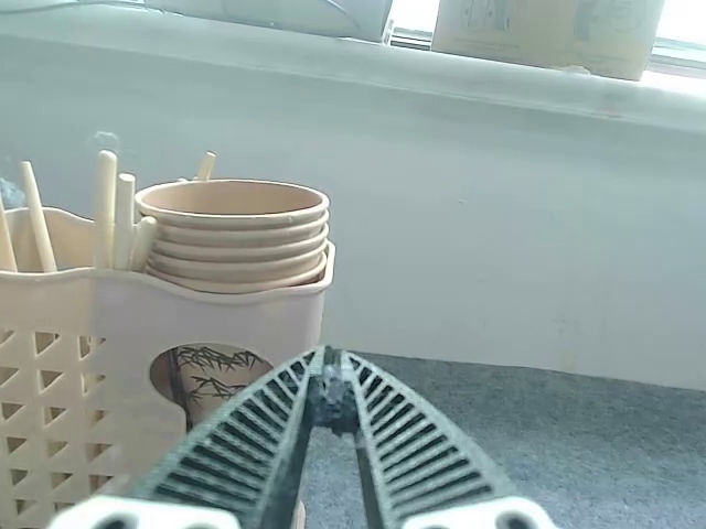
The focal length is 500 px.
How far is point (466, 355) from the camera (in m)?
0.487
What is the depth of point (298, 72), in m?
0.403
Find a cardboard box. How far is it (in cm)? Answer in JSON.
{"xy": [541, 28], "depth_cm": 40.6}
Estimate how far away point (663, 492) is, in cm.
33.8
